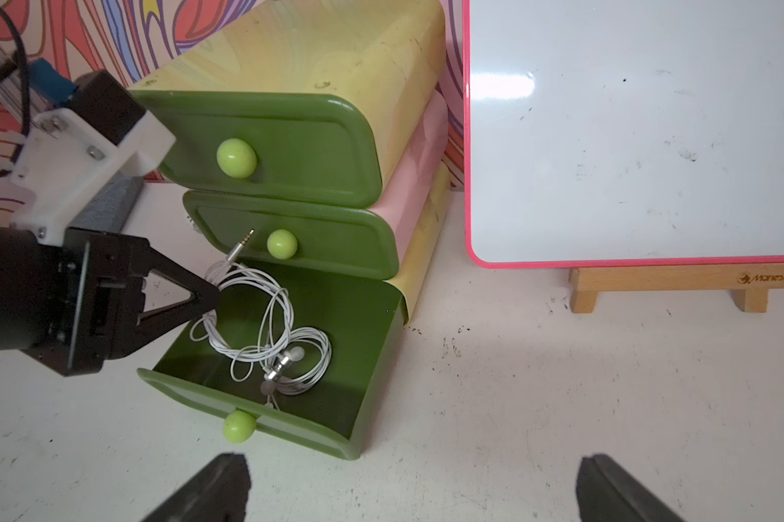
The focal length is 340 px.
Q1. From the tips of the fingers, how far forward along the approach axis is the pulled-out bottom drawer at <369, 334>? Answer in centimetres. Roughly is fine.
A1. Still 23 centimetres.

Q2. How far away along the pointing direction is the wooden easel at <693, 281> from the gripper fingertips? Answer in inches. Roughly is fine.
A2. Still 8 inches.

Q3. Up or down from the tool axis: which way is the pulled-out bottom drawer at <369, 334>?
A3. It's down.

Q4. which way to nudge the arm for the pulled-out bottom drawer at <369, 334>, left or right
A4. My answer: left.

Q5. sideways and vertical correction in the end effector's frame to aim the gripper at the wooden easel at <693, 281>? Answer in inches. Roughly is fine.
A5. You'd move 10 inches right and 2 inches down.

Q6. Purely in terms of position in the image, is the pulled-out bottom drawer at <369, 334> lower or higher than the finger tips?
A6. The pulled-out bottom drawer at <369, 334> is higher in the image.

